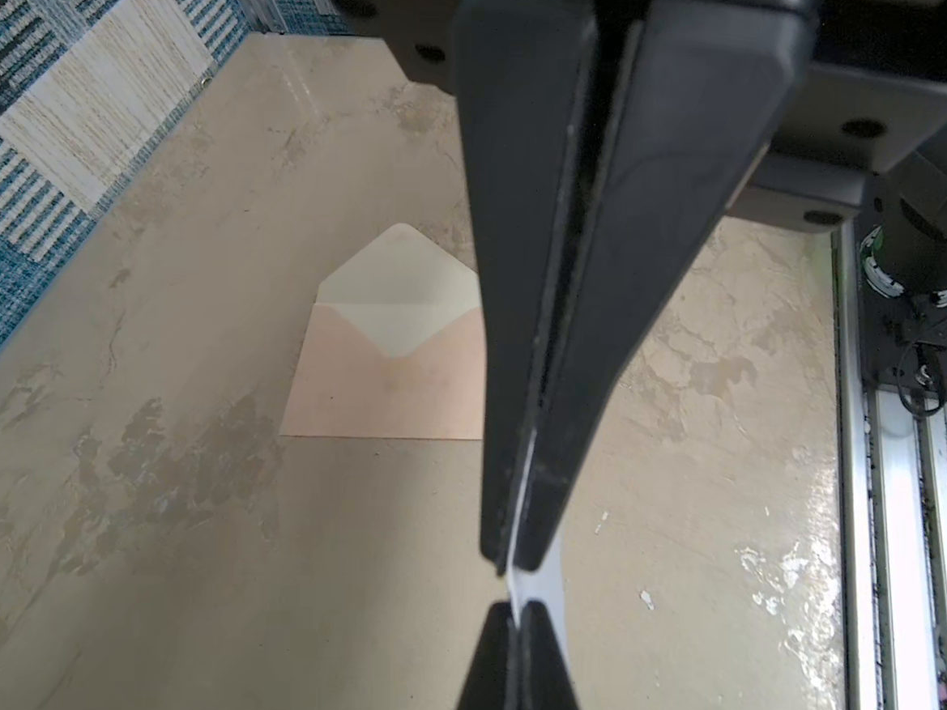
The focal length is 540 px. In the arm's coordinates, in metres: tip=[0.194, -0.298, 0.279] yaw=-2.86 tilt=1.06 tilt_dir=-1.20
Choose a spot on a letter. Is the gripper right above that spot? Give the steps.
Letter: at (533, 584)
Spot straight below the gripper: (587, 686)
Offset right in the image ≈ 0.004 m
Offset up in the image ≈ 0.007 m
Image right, in the arm's axes = (cos(yaw), sin(yaw)) = (cos(-2.86), sin(-2.86)) = (-0.961, -0.278)
Image up, in the arm's axes = (-sin(yaw), cos(yaw)) = (0.278, -0.961)
Move = offset right · image right + offset up · image up = 0.004 · (-0.961, -0.278) + 0.007 · (0.278, -0.961) = (-0.002, -0.008) m
Goal = tip + move = (0.194, -0.298) + (-0.002, -0.008) = (0.192, -0.306) m
Distance to move = √((-0.002)² + (-0.008)²) = 0.008 m
Lined up (within 0.02 m)? 0.008 < 0.02, so yes
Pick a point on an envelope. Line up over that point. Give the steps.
Envelope: at (385, 382)
Spot straight below the gripper: (587, 686)
Offset right in the image ≈ -0.145 m
Offset up in the image ≈ 0.194 m
Image right, in the arm's axes = (cos(yaw), sin(yaw)) = (cos(-2.86), sin(-2.86)) = (-0.961, -0.278)
Image up, in the arm's axes = (-sin(yaw), cos(yaw)) = (0.278, -0.961)
Move = offset right · image right + offset up · image up = -0.145 · (-0.961, -0.278) + 0.194 · (0.278, -0.961) = (0.193, -0.146) m
Goal = tip + move = (0.194, -0.298) + (0.193, -0.146) = (0.387, -0.444) m
Distance to move = √(0.193² + (-0.146)²) = 0.242 m
Lined up before the move (within 0.02 m)? 0.242 ≥ 0.02, so no
